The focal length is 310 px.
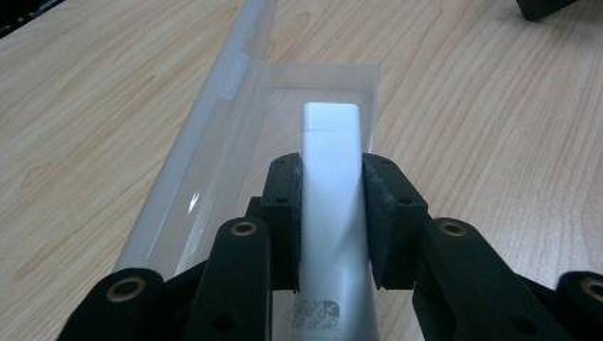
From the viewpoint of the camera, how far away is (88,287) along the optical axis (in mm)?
153

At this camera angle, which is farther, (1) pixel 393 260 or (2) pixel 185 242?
(2) pixel 185 242

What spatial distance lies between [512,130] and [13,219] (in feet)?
0.960

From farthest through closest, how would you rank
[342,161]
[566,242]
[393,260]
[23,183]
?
[23,183] > [566,242] > [342,161] > [393,260]

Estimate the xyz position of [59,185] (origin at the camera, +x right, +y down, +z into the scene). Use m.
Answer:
(-0.152, 0.009, 0.192)

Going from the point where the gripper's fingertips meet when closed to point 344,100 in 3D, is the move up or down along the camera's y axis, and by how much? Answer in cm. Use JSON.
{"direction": "up", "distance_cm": 5.2}

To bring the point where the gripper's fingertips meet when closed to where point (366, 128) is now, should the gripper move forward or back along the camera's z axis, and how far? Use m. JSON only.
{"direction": "forward", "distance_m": 0.069}

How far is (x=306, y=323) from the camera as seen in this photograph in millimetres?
82

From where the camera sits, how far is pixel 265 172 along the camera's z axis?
0.175 meters

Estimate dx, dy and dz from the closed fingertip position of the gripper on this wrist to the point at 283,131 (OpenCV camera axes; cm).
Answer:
(-2.1, -3.1, 7.5)

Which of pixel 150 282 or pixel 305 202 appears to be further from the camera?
pixel 305 202

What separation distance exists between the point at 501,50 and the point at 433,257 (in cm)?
19.7

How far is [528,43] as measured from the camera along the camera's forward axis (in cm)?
20.2

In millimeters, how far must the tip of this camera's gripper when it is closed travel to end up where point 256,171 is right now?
72

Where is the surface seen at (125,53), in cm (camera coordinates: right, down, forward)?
(-14.8, -9.9, 25.8)

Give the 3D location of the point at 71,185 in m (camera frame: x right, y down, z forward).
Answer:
(-0.143, 0.009, 0.190)

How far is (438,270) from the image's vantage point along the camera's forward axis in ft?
0.205

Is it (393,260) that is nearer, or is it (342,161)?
(393,260)

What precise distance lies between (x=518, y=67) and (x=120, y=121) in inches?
10.45

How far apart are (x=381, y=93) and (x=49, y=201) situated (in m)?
0.215

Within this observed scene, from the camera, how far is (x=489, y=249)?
0.211ft

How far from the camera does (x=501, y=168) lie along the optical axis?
15.8cm

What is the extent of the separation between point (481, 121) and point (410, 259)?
13.2cm

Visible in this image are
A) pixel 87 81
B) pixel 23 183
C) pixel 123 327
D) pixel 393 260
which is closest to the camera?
pixel 123 327

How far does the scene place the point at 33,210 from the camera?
18.4cm

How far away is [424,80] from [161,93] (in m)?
0.183

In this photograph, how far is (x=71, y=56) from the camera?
26.7 cm
